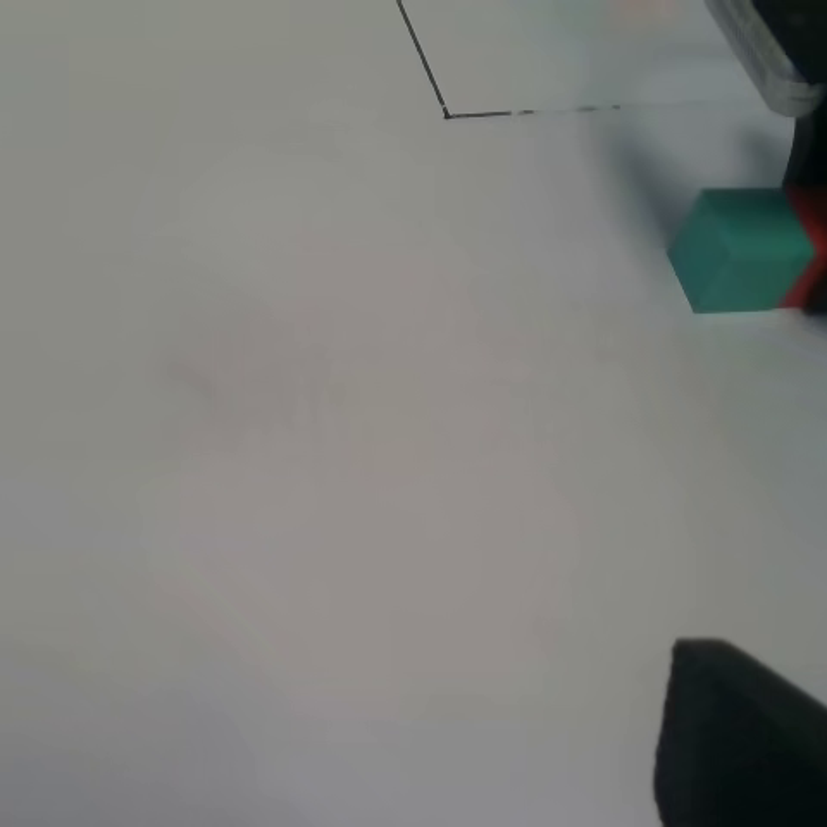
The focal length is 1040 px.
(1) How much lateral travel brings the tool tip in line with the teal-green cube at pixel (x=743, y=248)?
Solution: Just about 19.0 cm right.
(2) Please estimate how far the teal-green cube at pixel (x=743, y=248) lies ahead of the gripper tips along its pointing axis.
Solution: That'd be 34.2 cm.
